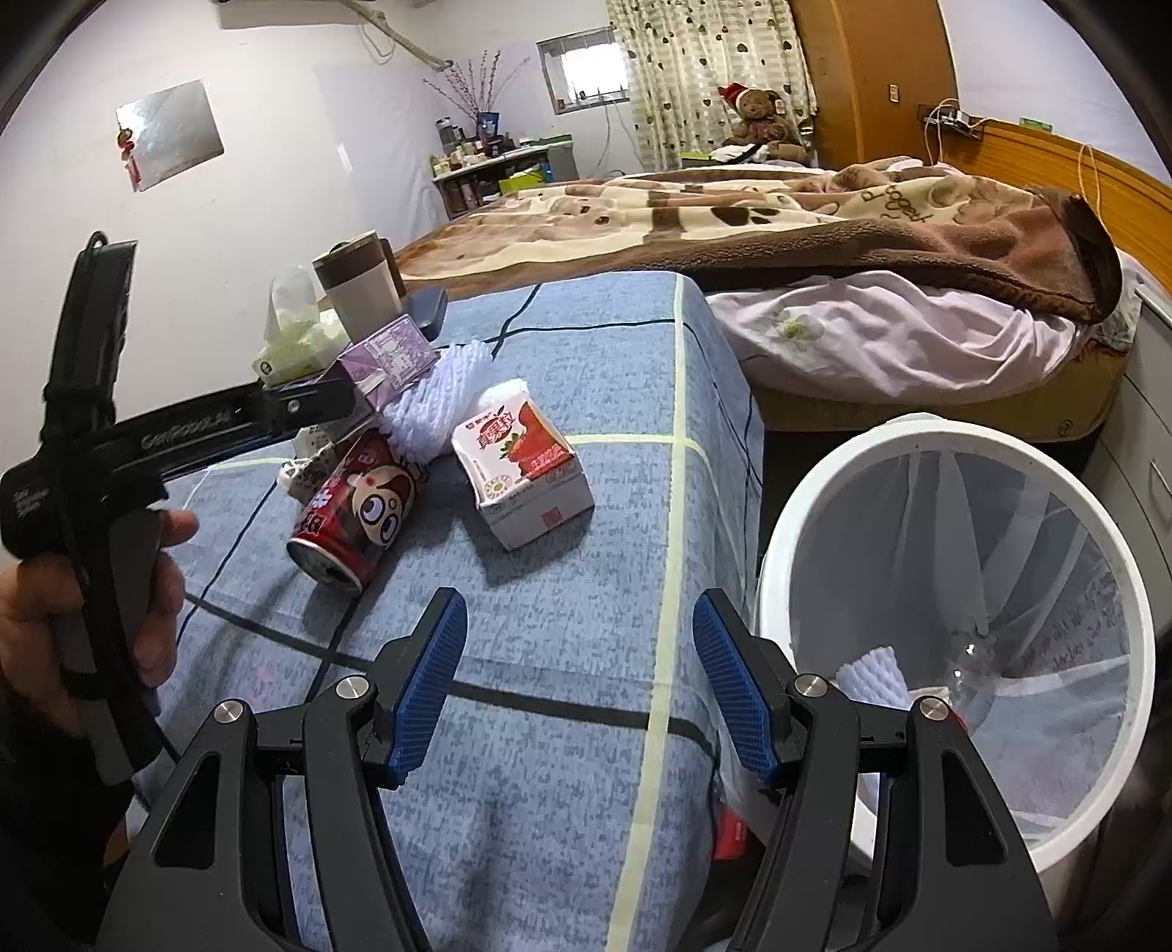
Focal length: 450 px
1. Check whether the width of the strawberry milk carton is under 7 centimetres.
yes
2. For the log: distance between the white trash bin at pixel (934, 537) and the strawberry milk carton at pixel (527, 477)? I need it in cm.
Close to 26.1 centimetres.
